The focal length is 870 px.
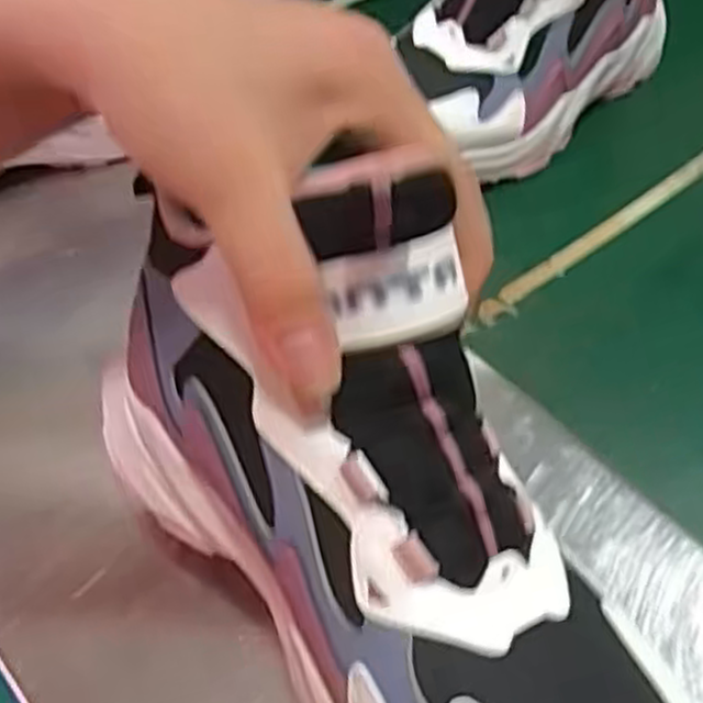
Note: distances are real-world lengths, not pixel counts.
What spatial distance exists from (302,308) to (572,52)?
0.399 m

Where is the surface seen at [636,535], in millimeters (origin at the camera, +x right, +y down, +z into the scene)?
(121, 78, 348)

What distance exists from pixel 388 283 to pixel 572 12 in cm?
38.6

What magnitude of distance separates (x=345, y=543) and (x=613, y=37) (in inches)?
17.99

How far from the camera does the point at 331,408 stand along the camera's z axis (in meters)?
0.245

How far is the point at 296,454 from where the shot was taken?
251mm

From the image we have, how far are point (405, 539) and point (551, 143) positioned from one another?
1.287 feet

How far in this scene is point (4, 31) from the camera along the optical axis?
25.0 centimetres

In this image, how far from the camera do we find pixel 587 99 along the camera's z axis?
1.897ft

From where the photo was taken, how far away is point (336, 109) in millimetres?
245

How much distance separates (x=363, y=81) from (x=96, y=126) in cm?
31.2

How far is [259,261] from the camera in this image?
0.782ft

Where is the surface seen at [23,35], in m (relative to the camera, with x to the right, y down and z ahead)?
(-0.081, -0.080, 0.250)

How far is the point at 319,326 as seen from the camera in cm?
23.4

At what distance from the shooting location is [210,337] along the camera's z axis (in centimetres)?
27.9

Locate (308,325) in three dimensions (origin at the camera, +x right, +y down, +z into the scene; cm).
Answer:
(-1.0, -0.6, 23.4)

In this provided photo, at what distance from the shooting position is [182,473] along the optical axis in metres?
0.320

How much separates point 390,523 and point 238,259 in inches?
3.19
